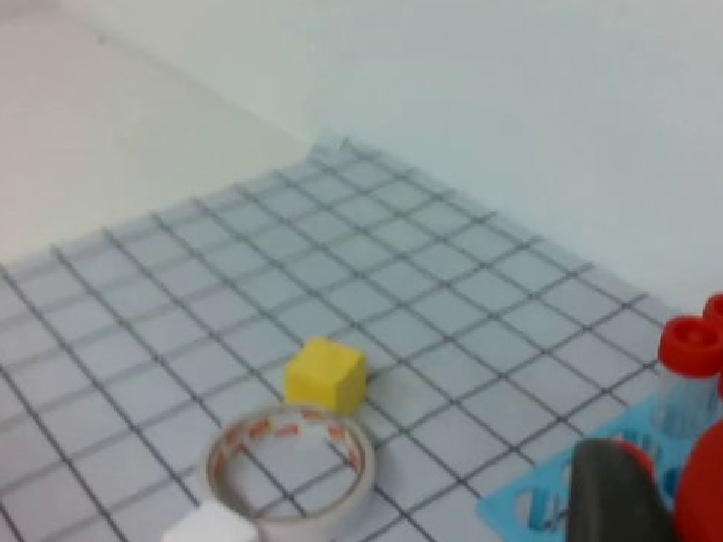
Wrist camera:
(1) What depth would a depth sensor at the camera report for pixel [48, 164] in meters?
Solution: approximately 0.764 m
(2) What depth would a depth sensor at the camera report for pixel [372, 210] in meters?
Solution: approximately 0.688 m
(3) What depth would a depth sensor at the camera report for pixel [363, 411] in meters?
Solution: approximately 0.507 m
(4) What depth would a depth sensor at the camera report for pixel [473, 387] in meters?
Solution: approximately 0.526 m
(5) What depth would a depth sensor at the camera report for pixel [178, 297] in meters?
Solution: approximately 0.595 m
